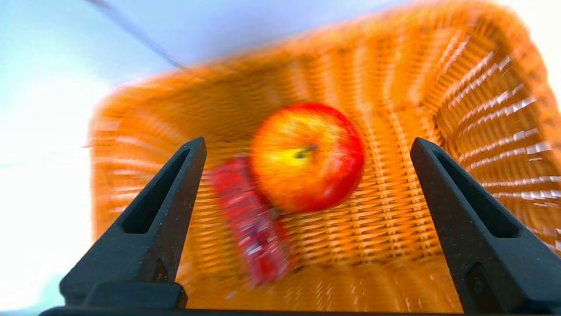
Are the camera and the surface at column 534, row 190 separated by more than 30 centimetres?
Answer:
no
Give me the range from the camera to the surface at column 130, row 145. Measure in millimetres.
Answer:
about 223 millimetres
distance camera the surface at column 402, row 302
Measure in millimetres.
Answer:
about 180 millimetres
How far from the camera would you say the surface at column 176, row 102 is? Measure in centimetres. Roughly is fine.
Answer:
about 22 centimetres
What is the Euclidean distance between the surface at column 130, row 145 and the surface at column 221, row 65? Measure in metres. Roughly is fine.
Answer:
about 0.10 metres
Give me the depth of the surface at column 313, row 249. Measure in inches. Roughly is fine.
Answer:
about 9 inches
